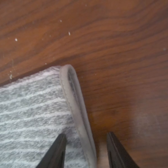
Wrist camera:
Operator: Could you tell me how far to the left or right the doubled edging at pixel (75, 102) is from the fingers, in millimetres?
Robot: Left 5 millimeters
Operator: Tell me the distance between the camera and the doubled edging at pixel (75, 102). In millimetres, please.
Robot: Approximately 88 millimeters
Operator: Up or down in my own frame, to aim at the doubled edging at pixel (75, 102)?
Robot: Up
